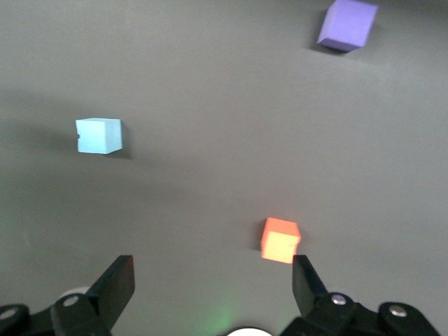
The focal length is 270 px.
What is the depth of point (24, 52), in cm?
54.0
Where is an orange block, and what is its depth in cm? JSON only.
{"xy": [280, 240], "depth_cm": 52.8}
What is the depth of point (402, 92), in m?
0.493
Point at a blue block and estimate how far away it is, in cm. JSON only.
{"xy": [99, 136], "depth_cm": 51.3}
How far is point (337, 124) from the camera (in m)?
0.519
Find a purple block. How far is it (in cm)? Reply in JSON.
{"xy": [348, 24], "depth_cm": 42.2}
